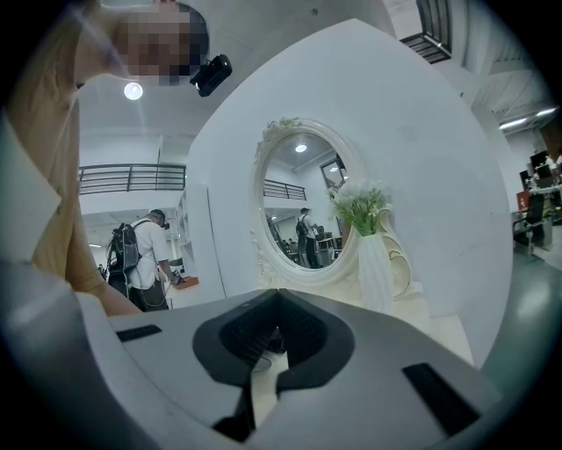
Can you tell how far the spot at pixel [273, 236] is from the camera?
666 mm.
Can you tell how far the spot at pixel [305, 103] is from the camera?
451 mm.
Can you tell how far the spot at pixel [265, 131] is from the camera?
534 mm.
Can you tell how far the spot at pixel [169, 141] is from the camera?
3334 mm.
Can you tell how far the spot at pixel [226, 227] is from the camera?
1087 mm.
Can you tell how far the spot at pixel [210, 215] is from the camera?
1420 mm.
